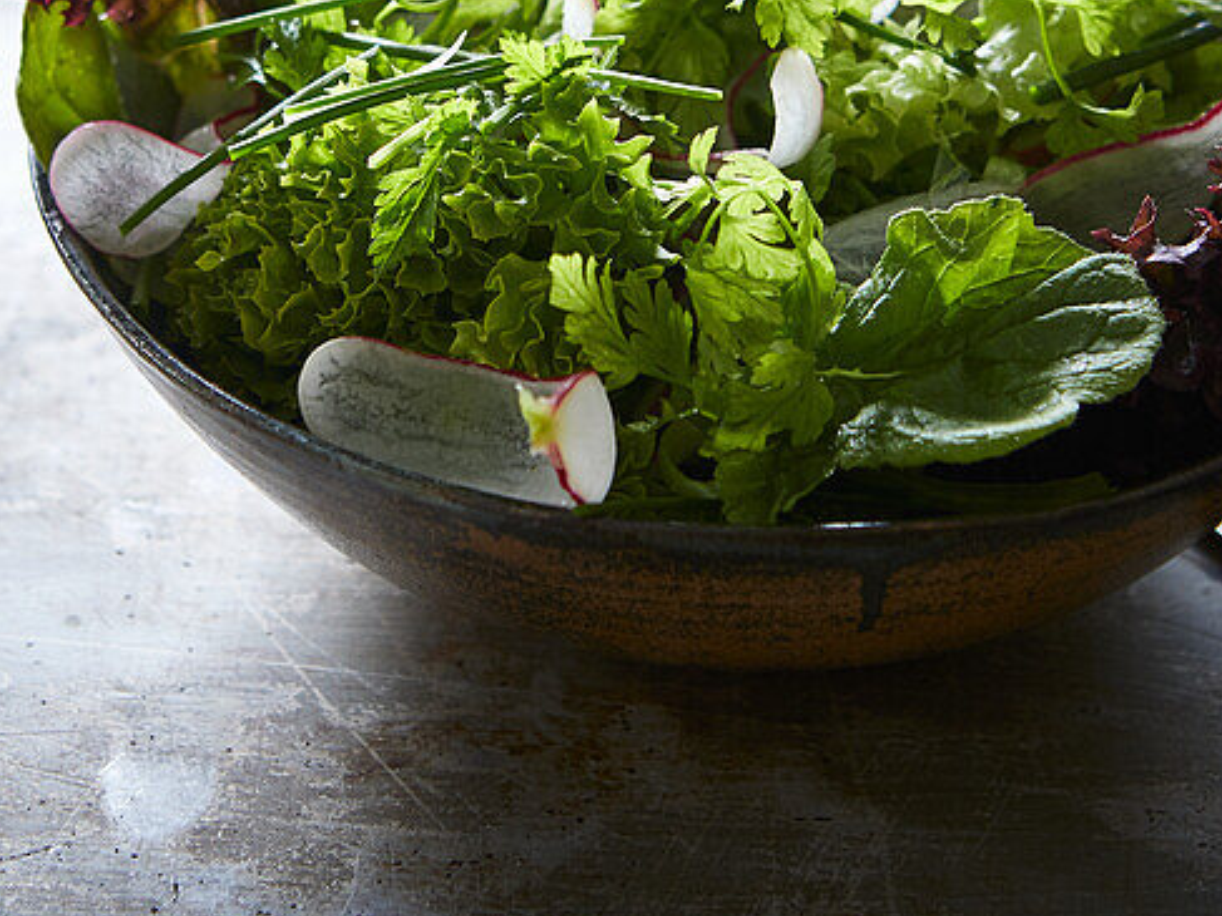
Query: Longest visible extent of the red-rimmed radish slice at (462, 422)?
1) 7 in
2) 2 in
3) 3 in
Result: 2
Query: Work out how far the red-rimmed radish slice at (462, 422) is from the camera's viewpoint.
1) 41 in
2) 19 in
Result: 2
